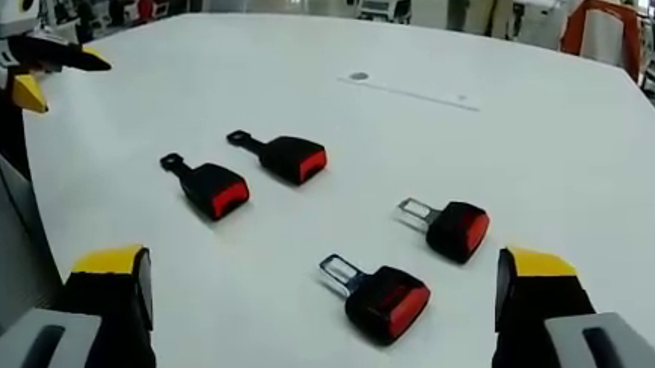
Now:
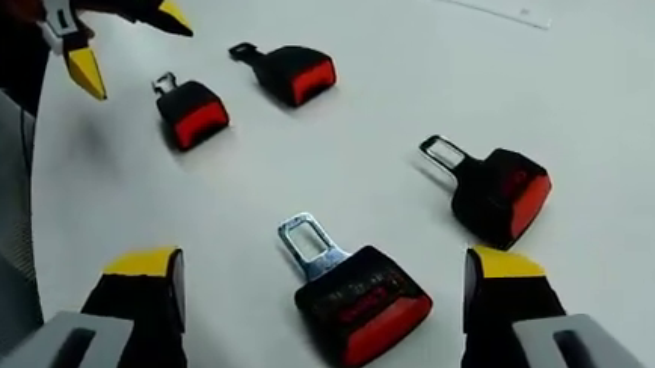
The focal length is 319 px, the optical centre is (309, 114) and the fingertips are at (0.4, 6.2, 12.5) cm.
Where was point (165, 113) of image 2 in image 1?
[193, 189]
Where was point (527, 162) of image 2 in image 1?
[472, 207]
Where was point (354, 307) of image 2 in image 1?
[387, 297]
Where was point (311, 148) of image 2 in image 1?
[320, 213]
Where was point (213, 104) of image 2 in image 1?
[239, 183]
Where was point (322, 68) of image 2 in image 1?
[318, 155]
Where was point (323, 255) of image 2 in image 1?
[353, 278]
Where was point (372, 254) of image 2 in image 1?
[388, 270]
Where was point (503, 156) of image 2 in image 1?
[455, 205]
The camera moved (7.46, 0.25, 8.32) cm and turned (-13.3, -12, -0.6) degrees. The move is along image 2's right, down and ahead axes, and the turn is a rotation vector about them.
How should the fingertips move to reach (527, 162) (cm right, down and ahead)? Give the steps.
Match in image 1: (472, 207)
Lens distortion: too large to triangulate
Depth by eye ≈ 15.3 cm
Right of the camera ≈ 12.7 cm
Down from the camera ≈ 2.8 cm
From the fingertips = (right, down, depth) − fingertips = (12.7, 2.8, 15.3) − (0.4, 6.2, 12.5) = (12.3, -3.4, 2.8) cm
Between the fingers? no
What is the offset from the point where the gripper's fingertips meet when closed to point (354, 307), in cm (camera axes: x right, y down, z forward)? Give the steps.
Match in image 1: (387, 297)
Lens distortion: too large to triangulate
Depth by eye ≈ 11.3 cm
Right of the camera ≈ 1.8 cm
Down from the camera ≈ 8.0 cm
From the fingertips = (right, down, depth) − fingertips = (1.8, 8.0, 11.3) − (0.4, 6.2, 12.5) = (1.4, 1.8, -1.2) cm
Between the fingers? maybe
